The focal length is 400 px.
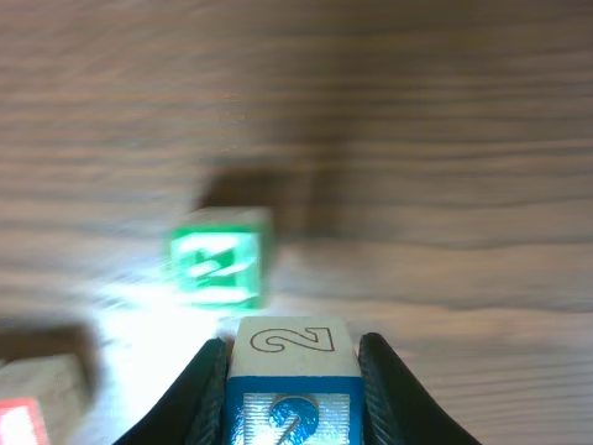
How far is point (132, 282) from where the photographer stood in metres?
0.160

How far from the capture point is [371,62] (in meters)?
0.147

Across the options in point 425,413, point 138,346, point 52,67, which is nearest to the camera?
point 425,413

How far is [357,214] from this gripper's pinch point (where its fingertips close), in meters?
0.078

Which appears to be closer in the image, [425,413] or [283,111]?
[425,413]

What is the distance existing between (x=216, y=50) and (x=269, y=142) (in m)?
0.038

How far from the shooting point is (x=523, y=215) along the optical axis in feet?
0.524

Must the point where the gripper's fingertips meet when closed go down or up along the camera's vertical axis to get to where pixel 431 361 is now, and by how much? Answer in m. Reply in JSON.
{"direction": "down", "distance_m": 0.024}

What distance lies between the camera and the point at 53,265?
15.8 centimetres

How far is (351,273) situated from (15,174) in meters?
0.136

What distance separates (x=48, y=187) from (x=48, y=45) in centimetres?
5.2

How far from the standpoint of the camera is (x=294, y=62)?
146mm

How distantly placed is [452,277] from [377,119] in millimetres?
70

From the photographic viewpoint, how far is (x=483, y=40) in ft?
0.482

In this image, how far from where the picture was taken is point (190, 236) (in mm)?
127

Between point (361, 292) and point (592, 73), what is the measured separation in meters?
0.119

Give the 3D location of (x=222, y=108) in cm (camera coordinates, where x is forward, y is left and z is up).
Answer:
(14.8, 2.7, 4.3)

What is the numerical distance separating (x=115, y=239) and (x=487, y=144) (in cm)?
14.9

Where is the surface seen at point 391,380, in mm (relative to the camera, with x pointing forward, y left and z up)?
(69, -16, -27)

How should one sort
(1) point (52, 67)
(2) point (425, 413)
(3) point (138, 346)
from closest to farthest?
1. (2) point (425, 413)
2. (1) point (52, 67)
3. (3) point (138, 346)

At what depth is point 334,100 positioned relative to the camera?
14.9 cm

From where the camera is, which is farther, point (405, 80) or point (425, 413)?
point (405, 80)

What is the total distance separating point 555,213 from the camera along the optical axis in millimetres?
160

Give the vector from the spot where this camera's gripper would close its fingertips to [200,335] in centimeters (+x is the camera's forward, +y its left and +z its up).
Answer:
(7.0, 3.7, -1.2)

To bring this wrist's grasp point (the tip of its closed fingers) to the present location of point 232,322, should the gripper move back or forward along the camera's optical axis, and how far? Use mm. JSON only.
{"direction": "forward", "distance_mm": 69}

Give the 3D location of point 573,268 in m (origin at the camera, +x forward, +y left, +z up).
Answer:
(0.165, -0.113, -0.019)

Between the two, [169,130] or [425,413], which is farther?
[169,130]
